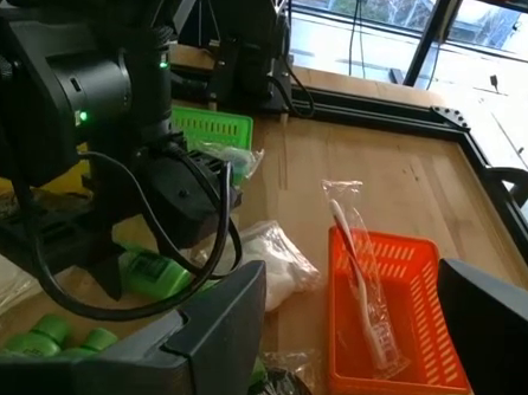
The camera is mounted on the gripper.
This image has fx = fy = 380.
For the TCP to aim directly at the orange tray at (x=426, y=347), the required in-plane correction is 8.5 centimetres to the right and 18.8 centimetres down.
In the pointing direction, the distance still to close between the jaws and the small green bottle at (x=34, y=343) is 12.0 centimetres.
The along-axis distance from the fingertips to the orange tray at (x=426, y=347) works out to 18.6 centimetres.
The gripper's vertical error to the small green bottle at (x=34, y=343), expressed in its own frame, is 12.9 centimetres down.
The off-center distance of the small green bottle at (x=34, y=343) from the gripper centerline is 21.4 centimetres to the left.
